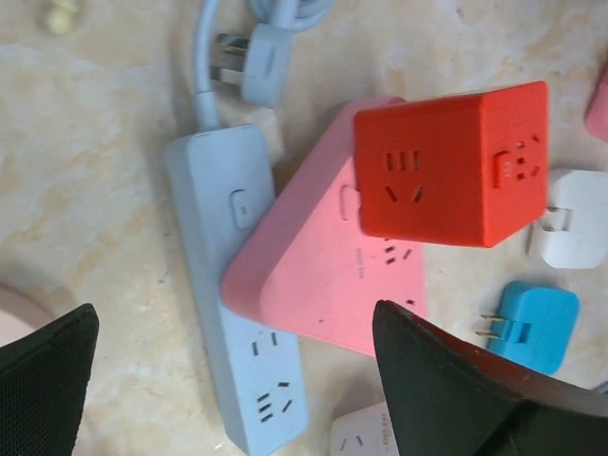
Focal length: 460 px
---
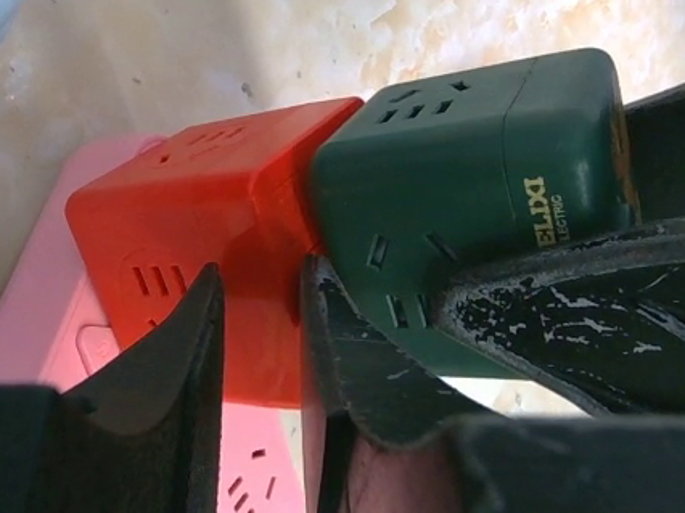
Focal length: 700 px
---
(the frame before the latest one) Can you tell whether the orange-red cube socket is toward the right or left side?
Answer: Right
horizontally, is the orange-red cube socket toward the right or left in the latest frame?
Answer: Left
